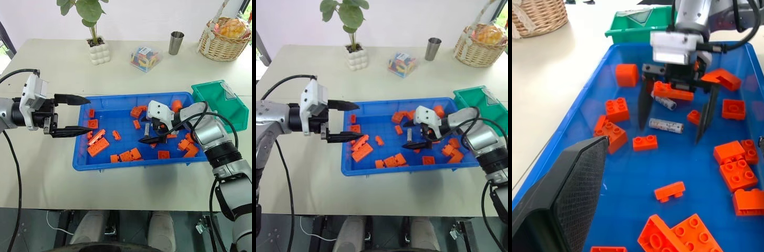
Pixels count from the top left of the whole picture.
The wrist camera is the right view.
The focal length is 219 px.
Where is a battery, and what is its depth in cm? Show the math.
Position in the image: (667, 125)
Endpoints: (648, 122), (683, 128)
Apparent span = sqrt((683 - 648)^2 + (128 - 122)^2) = 36 px
Actual span ≈ 4.6 cm
Distance = focal length * actual span / apparent span = 219 * 4.6 / 36 = 28.0 cm
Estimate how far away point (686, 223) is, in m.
0.20
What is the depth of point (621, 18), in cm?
46.2
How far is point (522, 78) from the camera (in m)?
0.44
